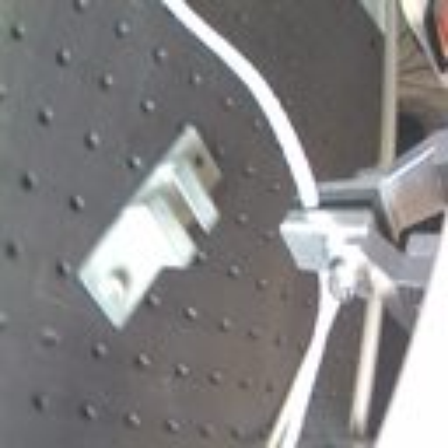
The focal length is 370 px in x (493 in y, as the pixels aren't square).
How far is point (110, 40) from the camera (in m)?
0.175
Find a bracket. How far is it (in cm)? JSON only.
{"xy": [155, 225], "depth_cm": 16.1}
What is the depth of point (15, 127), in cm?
14.7
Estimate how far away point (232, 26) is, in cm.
22.3
